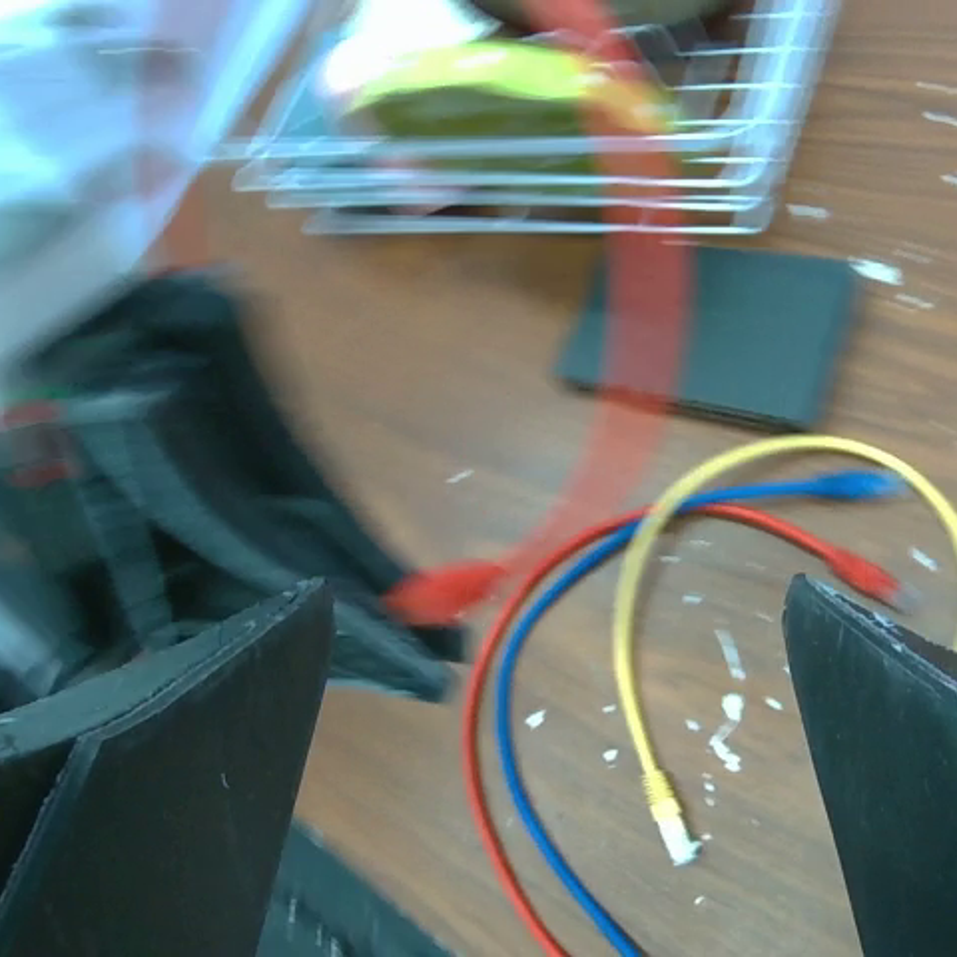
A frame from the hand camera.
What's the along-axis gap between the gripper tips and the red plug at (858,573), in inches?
5.2 in
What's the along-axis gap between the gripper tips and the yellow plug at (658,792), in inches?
2.0 in
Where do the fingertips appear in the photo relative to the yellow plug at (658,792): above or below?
above
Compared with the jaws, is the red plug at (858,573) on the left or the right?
right
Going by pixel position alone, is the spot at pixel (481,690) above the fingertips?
no
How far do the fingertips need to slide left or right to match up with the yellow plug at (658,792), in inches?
right: 1.9 in
